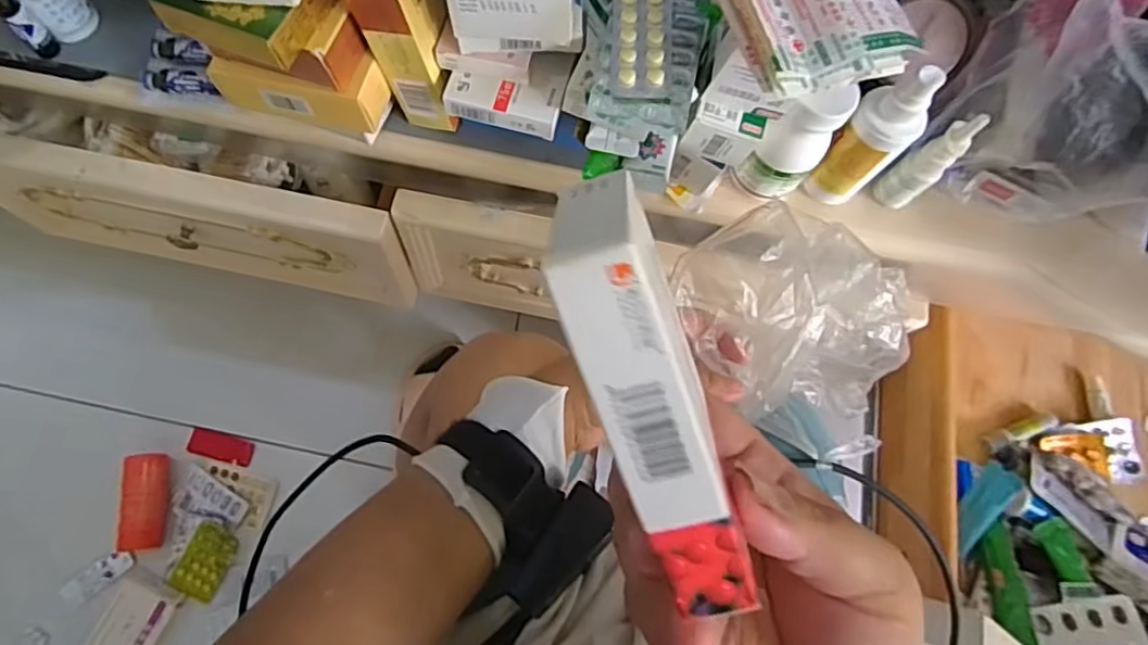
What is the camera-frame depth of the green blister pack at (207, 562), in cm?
81.2
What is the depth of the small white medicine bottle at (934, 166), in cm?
44.8
